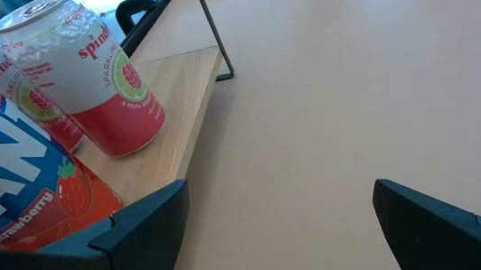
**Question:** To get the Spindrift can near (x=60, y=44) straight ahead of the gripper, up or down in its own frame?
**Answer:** up

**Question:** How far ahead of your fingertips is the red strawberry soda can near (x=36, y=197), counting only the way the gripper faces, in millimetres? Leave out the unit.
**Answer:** 34

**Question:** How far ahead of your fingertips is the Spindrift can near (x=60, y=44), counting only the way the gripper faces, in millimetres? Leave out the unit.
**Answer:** 98

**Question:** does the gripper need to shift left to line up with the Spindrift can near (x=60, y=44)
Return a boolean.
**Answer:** True

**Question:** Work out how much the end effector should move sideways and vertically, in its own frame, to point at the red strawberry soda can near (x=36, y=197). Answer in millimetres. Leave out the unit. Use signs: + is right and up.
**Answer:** (-123, -22)

